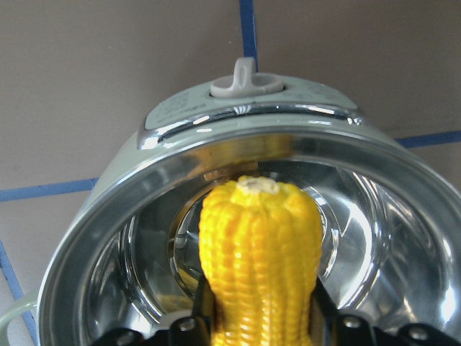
Prompt: please estimate depth for the corn at (260, 225)
(A) 204 millimeters
(B) 128 millimeters
Response: (B)

Prompt: Self-check: in my camera frame, up or down to aim at the corn at (260, 225)?
(A) down
(B) up
Response: (B)

